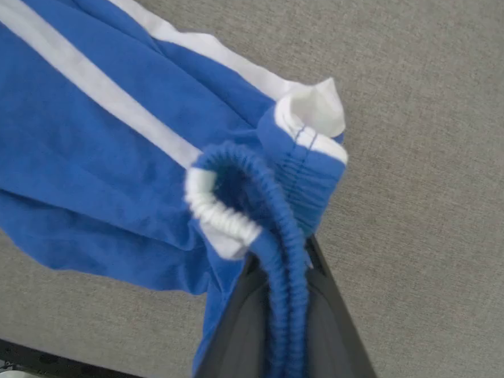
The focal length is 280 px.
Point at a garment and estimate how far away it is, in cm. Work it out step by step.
Pixel: (80, 98)
Endpoints: (40, 262), (186, 33)
Size in pixels = √((186 - 40)² + (262 - 33)²) = 272 px
True size ≈ 14.9 cm
Distance from the camera = focal length · true size / size in pixels = 280 · 14.9 / 272 = 15.3 cm
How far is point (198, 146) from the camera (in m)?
0.15
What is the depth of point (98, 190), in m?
0.15
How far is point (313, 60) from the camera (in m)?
0.18
